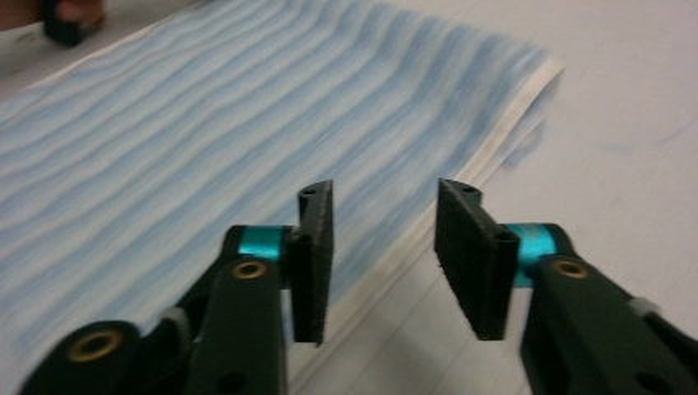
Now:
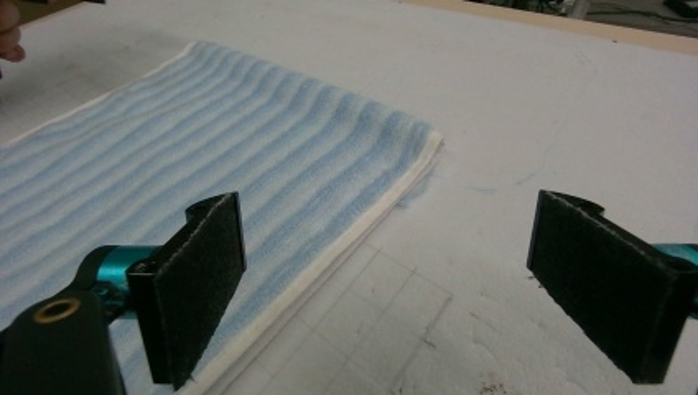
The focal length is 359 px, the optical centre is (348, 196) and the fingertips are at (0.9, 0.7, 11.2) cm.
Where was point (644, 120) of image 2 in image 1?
out of view
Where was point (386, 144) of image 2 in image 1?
[480, 82]
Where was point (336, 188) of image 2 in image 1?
[428, 141]
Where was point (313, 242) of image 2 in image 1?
[403, 208]
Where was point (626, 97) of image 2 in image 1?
out of view
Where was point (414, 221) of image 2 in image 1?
[523, 184]
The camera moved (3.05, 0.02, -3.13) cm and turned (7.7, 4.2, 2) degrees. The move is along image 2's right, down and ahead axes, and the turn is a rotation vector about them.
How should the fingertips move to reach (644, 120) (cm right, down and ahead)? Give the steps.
Match in image 1: out of view, so can't triangulate
Estimated depth ≈ 21.5 cm
Right of the camera ≈ 17.9 cm
Down from the camera ≈ -4.6 cm
From the fingertips = (right, down, depth) − fingertips = (17.9, -4.6, 21.5) − (0.9, 0.7, 11.2) = (17.0, -5.3, 10.3) cm
Between the fingers? no
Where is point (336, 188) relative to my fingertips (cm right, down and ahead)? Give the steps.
Match in image 1: (428, 141)
Lens distortion: small
Without the rotation = (428, 141) rotated by (-7.7, -4.2, -2) degrees = (399, 188)
Parallax in x = 399 − 336 = 63 px
Pixels from centre = 399 − 348 = 51 px
Depth = (focal length × move right − pixels from centre × move ahead) ÷ parallax = (359 × 3.05 − 51 × (-3.13)) ÷ 63 = (1094.95 − (-159.63)) ÷ 63 = 1254.58 ÷ 63 = 19.9 cm
Right of the camera = (x − centre x) × depth ÷ focal length = (336 − 348) × 19.9 ÷ 359 = -0.7 cm
Down from the camera = (y − centre y) × depth ÷ focal length = (188 − 196) × 19.9 ÷ 359 = -0.4 cm
From the fingertips = (right, down, depth) − fingertips = (-0.7, -0.4, 19.9) − (0.9, 0.7, 11.2) = (-1.6, -1.1, 8.7) cm
Between the fingers? no
